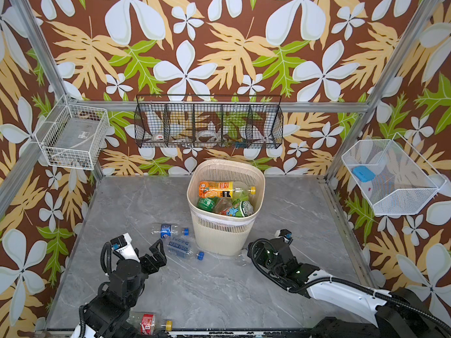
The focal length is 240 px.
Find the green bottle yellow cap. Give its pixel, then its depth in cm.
(207, 203), 89.2 cm
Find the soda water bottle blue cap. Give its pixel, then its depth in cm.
(179, 247), 92.0 cm
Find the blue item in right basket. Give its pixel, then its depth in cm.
(365, 174), 87.5 cm
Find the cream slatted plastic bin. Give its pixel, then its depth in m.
(220, 240), 0.937 m
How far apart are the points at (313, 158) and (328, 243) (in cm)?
42.7
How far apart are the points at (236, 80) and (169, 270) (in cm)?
75.6
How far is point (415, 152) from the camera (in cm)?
73.9
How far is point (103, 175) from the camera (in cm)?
124.7
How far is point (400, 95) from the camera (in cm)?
81.3
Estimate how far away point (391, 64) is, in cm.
81.9
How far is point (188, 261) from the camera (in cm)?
94.0
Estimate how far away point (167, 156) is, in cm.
117.0
